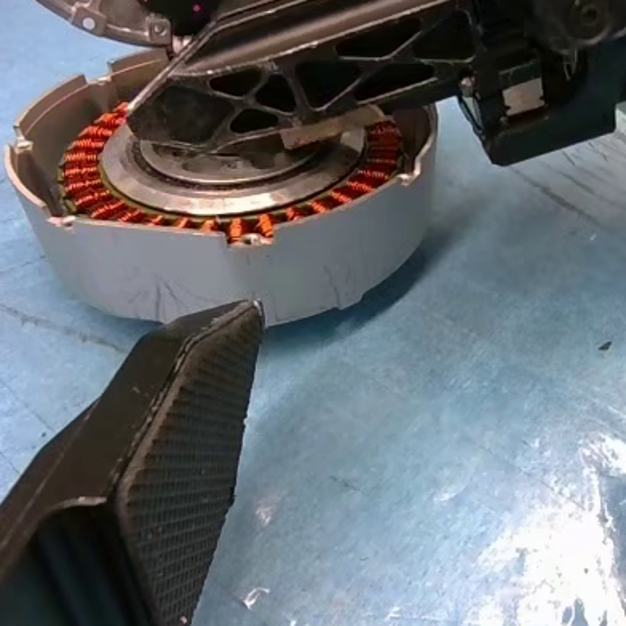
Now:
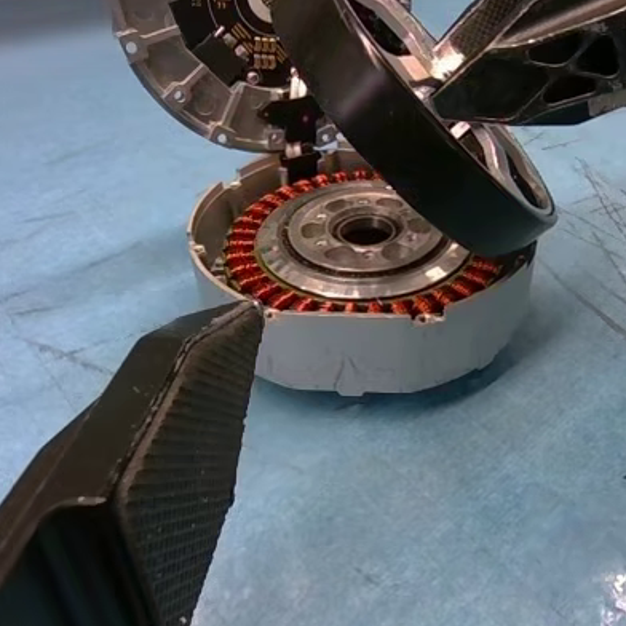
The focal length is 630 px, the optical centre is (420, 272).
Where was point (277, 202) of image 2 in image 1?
hidden
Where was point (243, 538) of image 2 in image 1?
hidden
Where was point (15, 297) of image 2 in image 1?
out of view
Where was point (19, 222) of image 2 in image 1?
out of view
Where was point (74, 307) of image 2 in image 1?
out of view
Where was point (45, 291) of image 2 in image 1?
out of view
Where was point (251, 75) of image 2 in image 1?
out of view
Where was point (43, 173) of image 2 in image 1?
out of view
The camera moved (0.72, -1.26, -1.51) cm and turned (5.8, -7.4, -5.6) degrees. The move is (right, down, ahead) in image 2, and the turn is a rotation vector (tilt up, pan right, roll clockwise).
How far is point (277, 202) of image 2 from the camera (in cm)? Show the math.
Same point in image 1: hidden, so can't triangulate
Depth ≈ 19.1 cm
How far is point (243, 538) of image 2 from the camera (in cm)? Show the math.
Same point in image 1: hidden, so can't triangulate
Depth ≈ 13.2 cm
